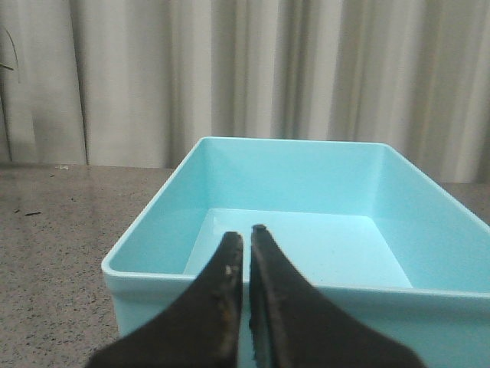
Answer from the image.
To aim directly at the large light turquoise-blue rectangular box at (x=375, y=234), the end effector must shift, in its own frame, down.
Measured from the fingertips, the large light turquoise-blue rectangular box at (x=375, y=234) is 364 mm away.
